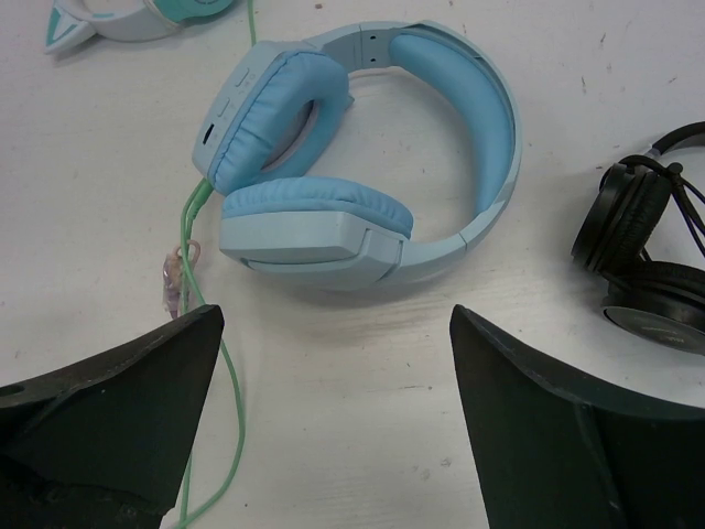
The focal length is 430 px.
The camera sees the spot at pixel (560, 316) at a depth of 29.3 centimeters.
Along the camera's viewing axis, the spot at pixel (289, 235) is 23.4 centimeters out.
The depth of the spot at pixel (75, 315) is 33.4 centimeters.
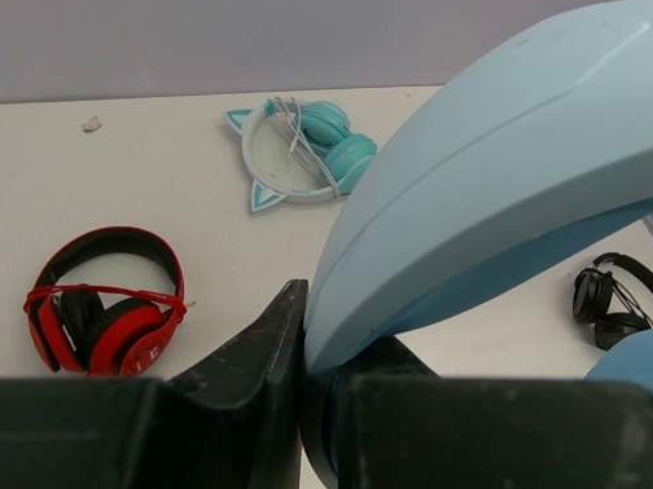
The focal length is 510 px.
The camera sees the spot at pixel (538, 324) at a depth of 68.9 centimeters.
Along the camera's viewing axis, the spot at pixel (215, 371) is 7.8 centimeters out.
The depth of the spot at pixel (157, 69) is 74.3 centimeters.
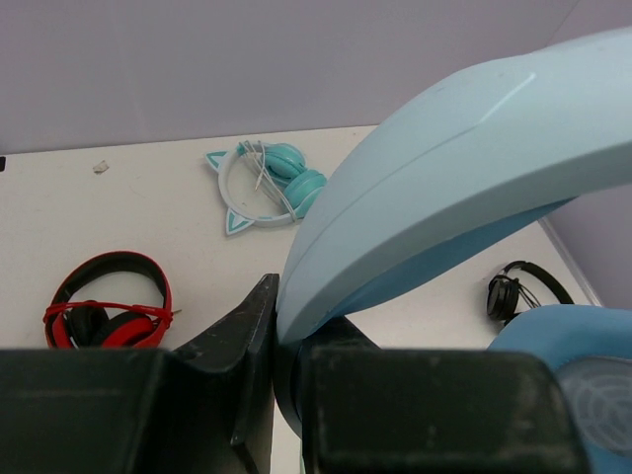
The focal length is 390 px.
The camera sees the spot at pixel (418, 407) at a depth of 3.3 centimeters.
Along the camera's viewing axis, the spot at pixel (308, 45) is 65.9 centimeters out.
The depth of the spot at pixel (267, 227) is 69.0 centimeters.
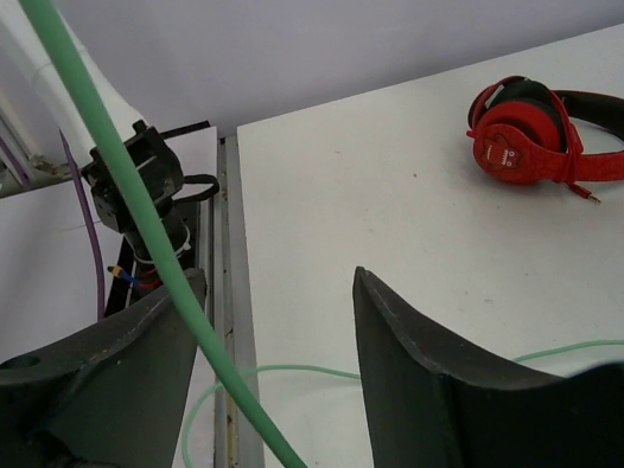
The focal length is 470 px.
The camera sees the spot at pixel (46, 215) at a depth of 65.6 centimeters.
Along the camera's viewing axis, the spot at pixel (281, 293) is 45.0 centimeters out.
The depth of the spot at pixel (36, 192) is 71.6 centimeters.
